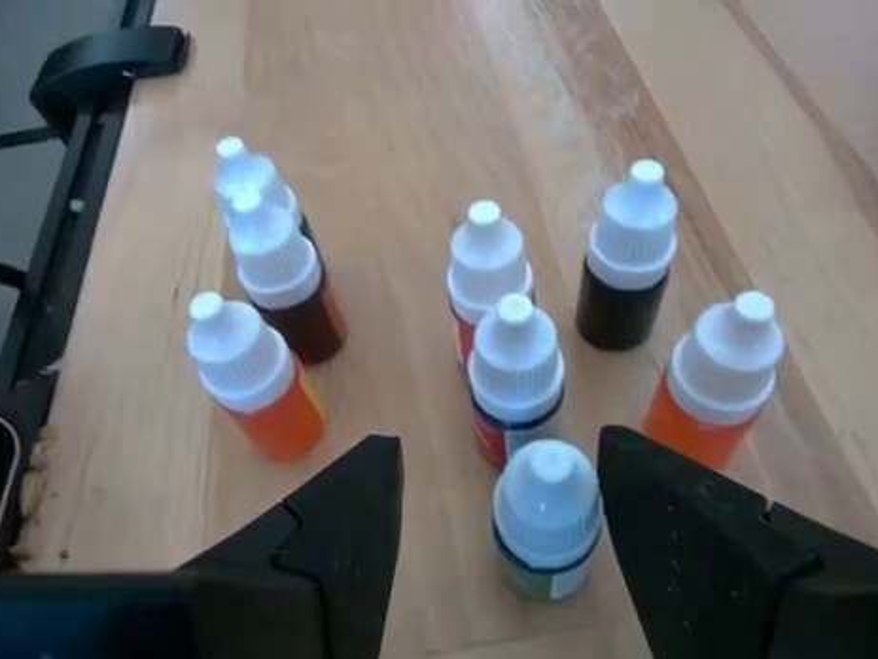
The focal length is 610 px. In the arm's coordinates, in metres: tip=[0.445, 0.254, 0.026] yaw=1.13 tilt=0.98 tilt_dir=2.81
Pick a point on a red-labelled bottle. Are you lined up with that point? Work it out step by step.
Red-labelled bottle: pixel (511, 381)
Where the gripper would land if it went straight down: (502, 447)
Gap right in the picture ≈ 0.003 m
Gap up in the picture ≈ 0.008 m
Picture right, in the arm's axes = (cos(yaw), sin(yaw)) = (cos(1.13), sin(1.13)) = (0.427, 0.904)
Picture up, in the arm's axes = (-sin(yaw), cos(yaw)) = (-0.904, 0.427)
Move = gap right · picture right + gap up · picture up = 0.003 · (0.427, 0.904) + 0.008 · (-0.904, 0.427) = (-0.006, 0.006) m
Goal = tip + move = (0.445, 0.254) + (-0.006, 0.006) = (0.439, 0.260) m
Length of the move = √((-0.006)² + 0.006²) = 0.008 m
Lined up (within 0.02 m)? 0.008 < 0.02, so yes
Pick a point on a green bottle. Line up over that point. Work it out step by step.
Green bottle: pixel (549, 519)
Where the gripper would land if it went straight down: (502, 447)
Gap right in the picture ≈ 0.006 m
Gap up in the picture ≈ -0.014 m
Picture right, in the arm's axes = (cos(yaw), sin(yaw)) = (cos(1.13), sin(1.13)) = (0.427, 0.904)
Picture up, in the arm's axes = (-sin(yaw), cos(yaw)) = (-0.904, 0.427)
Move = gap right · picture right + gap up · picture up = 0.006 · (0.427, 0.904) + (-0.014) · (-0.904, 0.427) = (0.015, -0.001) m
Goal = tip + move = (0.445, 0.254) + (0.015, -0.001) = (0.460, 0.253) m
Length of the move = √(0.015² + (-0.001)²) = 0.015 m
Already lined up (within 0.02 m)? 0.015 < 0.02, so yes
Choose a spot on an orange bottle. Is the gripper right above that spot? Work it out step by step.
Orange bottle: pixel (246, 379)
Where the gripper would land if it went straight down: (502, 447)
Gap right in the picture ≈ -0.048 m
Gap up in the picture ≈ 0.014 m
Picture right, in the arm's axes = (cos(yaw), sin(yaw)) = (cos(1.13), sin(1.13)) = (0.427, 0.904)
Picture up, in the arm's axes = (-sin(yaw), cos(yaw)) = (-0.904, 0.427)
Move = gap right · picture right + gap up · picture up = -0.048 · (0.427, 0.904) + 0.014 · (-0.904, 0.427) = (-0.033, -0.037) m
Goal = tip + move = (0.445, 0.254) + (-0.033, -0.037) = (0.412, 0.217) m
Length of the move = √((-0.033)² + (-0.037)²) = 0.050 m
Lined up (within 0.02 m)? 0.050 ≥ 0.02, so no
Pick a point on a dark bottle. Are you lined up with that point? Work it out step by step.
Dark bottle: pixel (627, 256)
Where the gripper would land if it went straight down: (502, 447)
Gap right in the picture ≈ 0.028 m
Gap up in the picture ≈ 0.037 m
Picture right, in the arm's axes = (cos(yaw), sin(yaw)) = (cos(1.13), sin(1.13)) = (0.427, 0.904)
Picture up, in the arm's axes = (-sin(yaw), cos(yaw)) = (-0.904, 0.427)
Move = gap right · picture right + gap up · picture up = 0.028 · (0.427, 0.904) + 0.037 · (-0.904, 0.427) = (-0.021, 0.041) m
Goal = tip + move = (0.445, 0.254) + (-0.021, 0.041) = (0.424, 0.295) m
Length of the move = √((-0.021)² + 0.041²) = 0.046 m
Lined up (within 0.02 m)? 0.046 ≥ 0.02, so no
